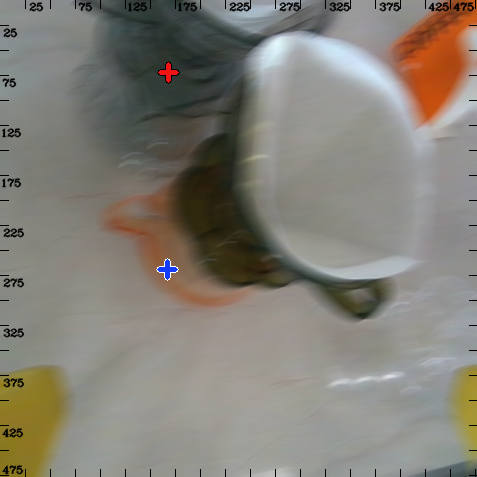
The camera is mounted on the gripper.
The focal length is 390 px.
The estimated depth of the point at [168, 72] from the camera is 215 mm.
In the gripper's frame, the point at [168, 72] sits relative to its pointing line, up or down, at 61 mm up.
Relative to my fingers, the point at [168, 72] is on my left.
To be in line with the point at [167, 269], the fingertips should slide 65 mm left.
